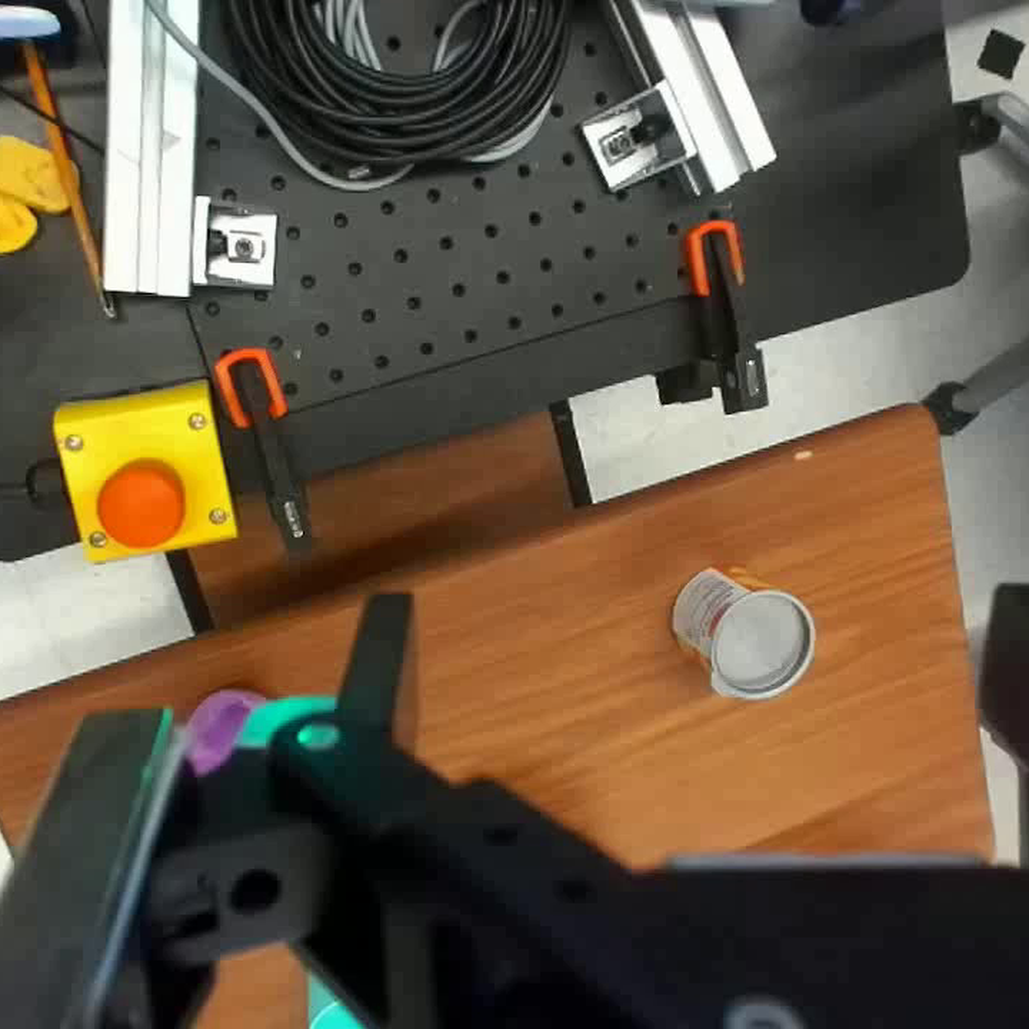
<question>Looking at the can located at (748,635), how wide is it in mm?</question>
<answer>Maybe 61 mm.</answer>
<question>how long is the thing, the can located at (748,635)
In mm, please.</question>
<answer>Roughly 86 mm at its longest.</answer>
